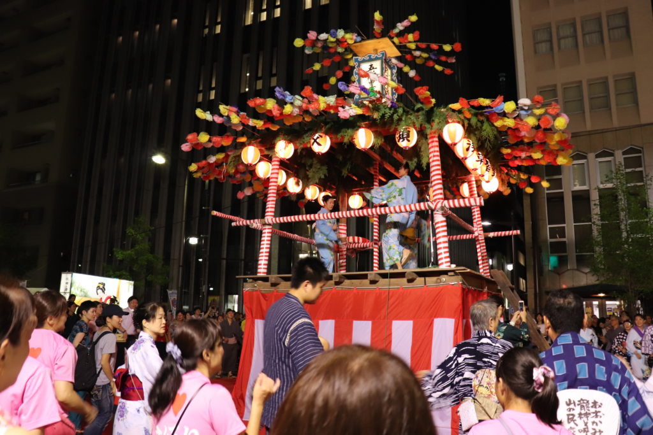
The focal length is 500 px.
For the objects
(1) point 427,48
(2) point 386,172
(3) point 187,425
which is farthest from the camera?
(1) point 427,48

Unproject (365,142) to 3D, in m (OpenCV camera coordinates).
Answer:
(0.60, -1.17, 7.82)

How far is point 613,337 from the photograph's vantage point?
13.3m

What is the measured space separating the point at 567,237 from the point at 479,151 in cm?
2308

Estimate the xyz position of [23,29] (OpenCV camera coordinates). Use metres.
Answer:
(-25.45, -15.79, 41.91)

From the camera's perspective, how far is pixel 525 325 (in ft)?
19.4

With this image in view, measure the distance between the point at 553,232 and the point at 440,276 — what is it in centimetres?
2477

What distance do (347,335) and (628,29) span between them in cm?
2826

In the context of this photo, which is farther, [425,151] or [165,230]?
[165,230]

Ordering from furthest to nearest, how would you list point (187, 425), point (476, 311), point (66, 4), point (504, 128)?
point (66, 4) > point (504, 128) > point (476, 311) > point (187, 425)

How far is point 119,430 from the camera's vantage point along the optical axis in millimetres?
3984

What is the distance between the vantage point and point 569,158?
7738 mm

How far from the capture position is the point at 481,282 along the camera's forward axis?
743 centimetres

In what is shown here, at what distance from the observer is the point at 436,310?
6.57 meters

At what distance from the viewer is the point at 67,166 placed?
39031 mm

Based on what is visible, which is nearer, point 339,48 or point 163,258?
point 339,48

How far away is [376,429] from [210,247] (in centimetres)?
2979

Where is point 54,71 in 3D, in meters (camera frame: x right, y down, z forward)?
(-22.14, -11.89, 40.66)

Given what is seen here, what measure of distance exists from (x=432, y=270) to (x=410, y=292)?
0.49m

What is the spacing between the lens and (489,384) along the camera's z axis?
3.73 meters

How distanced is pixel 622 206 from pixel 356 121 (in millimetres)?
19653

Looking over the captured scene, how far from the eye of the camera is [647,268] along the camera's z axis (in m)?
20.9

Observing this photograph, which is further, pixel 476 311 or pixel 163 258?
pixel 163 258
